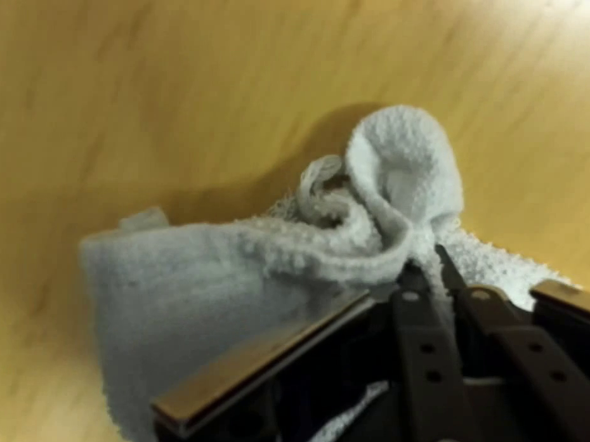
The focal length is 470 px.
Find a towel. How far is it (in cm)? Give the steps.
Location: (196, 284)
Endpoints: (99, 350), (463, 206)
Apparent size = √((463 − 99)² + (350 − 206)²) = 391 px
Physical size ≈ 12.9 cm
Distance from the camera = focal length × physical size / apparent size = 470 × 12.9 / 391 = 15.5 cm
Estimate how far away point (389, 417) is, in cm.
8.4
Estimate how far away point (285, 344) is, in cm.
10.2
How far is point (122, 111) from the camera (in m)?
0.156
